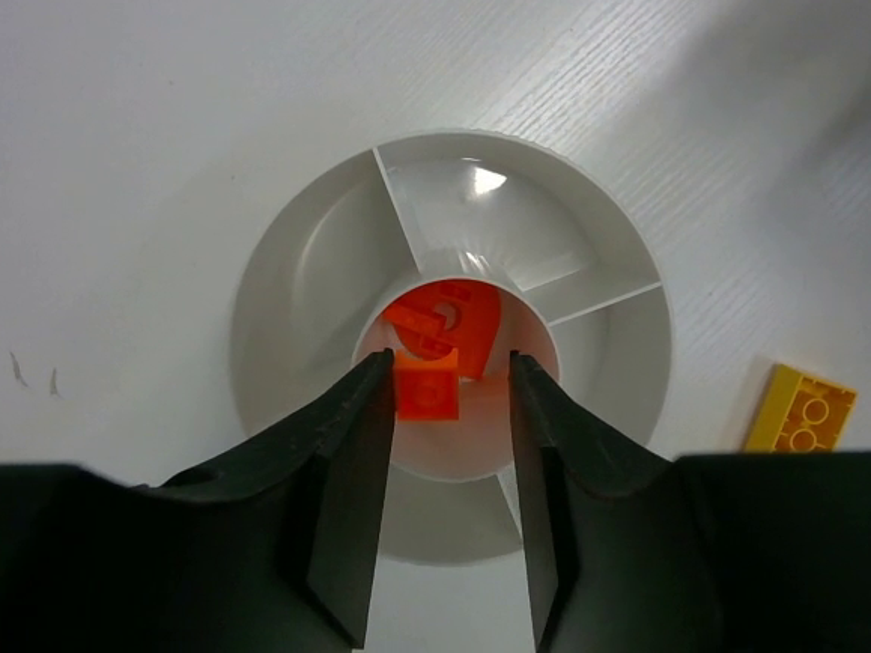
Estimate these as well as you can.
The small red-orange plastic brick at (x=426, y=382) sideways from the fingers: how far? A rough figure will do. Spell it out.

Left by seven millimetres

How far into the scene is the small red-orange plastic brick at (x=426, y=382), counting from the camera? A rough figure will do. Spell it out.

One hundred fifty-eight millimetres

